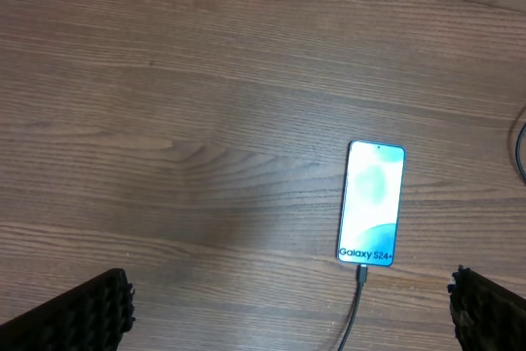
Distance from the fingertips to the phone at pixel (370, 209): 33.5 centimetres.
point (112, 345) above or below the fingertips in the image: Below.
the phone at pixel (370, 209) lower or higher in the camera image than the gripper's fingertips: Higher.
